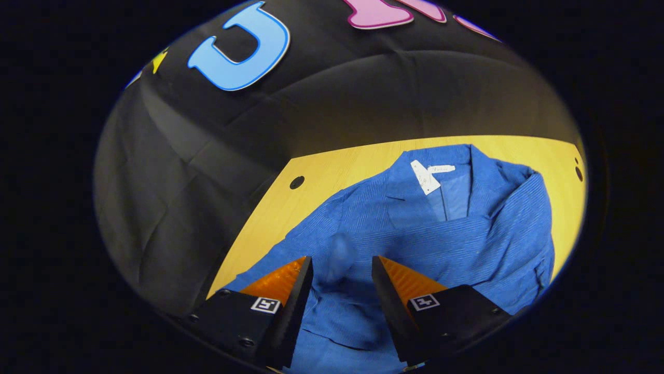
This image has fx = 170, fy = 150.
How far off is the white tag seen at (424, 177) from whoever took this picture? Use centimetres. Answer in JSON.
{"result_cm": 25.4}
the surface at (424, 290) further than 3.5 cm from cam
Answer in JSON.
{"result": true}
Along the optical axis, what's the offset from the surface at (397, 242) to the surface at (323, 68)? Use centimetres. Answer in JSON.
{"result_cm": 4.7}
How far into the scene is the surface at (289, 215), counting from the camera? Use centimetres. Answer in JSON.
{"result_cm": 37.1}
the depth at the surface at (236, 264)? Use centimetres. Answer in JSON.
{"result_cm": 33.9}
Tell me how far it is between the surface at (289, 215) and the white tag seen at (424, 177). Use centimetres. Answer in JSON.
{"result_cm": 29.8}
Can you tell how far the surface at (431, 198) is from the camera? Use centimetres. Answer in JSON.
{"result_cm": 22.2}
